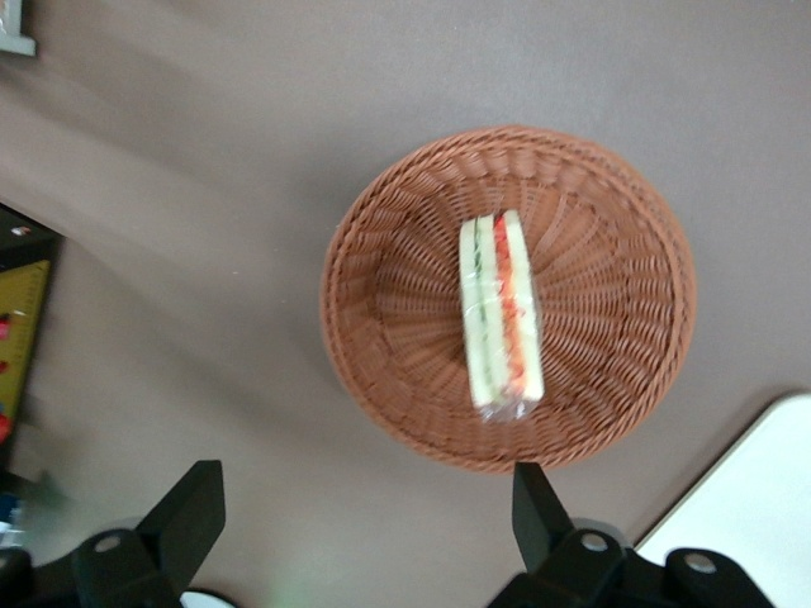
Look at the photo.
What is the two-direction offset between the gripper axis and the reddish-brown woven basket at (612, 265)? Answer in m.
0.183 right, then 0.048 up

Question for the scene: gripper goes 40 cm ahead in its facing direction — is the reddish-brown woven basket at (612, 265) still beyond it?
no

